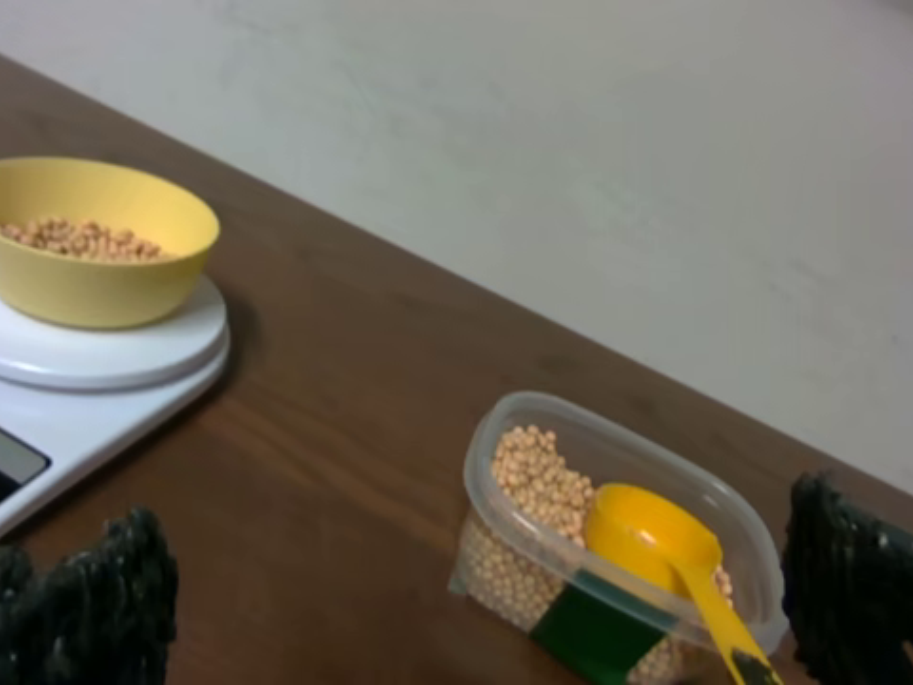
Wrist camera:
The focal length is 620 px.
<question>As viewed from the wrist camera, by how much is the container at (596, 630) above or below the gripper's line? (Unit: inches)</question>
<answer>down: 6.0 in</answer>
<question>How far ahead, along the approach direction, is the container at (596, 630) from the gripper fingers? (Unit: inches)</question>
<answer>4.6 in</answer>
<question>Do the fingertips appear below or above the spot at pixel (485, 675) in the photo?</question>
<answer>above</answer>
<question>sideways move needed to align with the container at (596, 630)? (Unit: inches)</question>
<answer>right: 2.3 in</answer>
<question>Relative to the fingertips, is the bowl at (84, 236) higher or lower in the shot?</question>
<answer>higher</answer>
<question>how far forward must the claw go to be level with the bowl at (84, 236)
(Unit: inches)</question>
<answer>10.0 in</answer>
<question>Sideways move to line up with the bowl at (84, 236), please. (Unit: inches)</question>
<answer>left: 8.2 in</answer>
